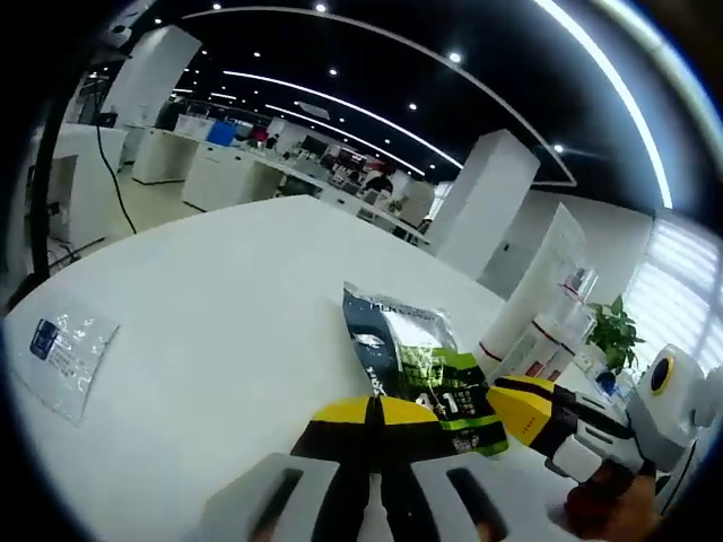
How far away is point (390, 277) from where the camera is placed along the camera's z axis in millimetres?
458

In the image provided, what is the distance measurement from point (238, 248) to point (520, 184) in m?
3.063

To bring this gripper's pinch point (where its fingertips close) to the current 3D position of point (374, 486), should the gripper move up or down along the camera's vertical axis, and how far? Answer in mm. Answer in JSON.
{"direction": "down", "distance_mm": 45}

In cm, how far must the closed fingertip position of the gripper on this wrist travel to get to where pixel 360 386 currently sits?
3.1

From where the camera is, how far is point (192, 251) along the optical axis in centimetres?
14.5

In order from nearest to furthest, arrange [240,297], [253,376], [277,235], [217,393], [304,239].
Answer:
[217,393], [253,376], [240,297], [277,235], [304,239]

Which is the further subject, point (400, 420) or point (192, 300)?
point (192, 300)

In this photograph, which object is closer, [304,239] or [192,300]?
[192,300]

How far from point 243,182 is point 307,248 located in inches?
85.68

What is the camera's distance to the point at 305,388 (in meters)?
0.119

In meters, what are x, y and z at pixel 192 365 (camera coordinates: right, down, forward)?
(-0.082, 0.037, 0.082)

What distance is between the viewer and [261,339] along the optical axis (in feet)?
0.419

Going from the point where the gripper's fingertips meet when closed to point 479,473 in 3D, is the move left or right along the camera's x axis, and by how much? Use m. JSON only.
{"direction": "right", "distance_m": 0.032}

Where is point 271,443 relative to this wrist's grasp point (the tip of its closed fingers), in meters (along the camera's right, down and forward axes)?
(-0.040, 0.017, -0.045)

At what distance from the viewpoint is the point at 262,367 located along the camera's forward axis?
0.111m

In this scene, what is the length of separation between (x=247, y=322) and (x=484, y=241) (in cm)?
278.1

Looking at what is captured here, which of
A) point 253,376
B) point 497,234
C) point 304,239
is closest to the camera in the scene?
point 253,376

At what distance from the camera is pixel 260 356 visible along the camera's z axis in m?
0.116

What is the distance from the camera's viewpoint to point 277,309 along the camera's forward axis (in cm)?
15.9

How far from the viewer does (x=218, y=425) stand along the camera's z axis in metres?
0.069

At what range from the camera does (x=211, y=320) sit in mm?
111

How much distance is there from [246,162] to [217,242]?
2273 millimetres

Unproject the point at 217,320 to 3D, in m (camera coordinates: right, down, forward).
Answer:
(-0.088, 0.020, 0.115)

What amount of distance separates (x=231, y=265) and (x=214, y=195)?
2419mm

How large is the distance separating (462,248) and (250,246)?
2603mm

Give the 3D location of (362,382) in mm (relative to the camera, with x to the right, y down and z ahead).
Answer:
(-6, 67, 155)

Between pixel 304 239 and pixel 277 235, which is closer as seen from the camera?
pixel 277 235
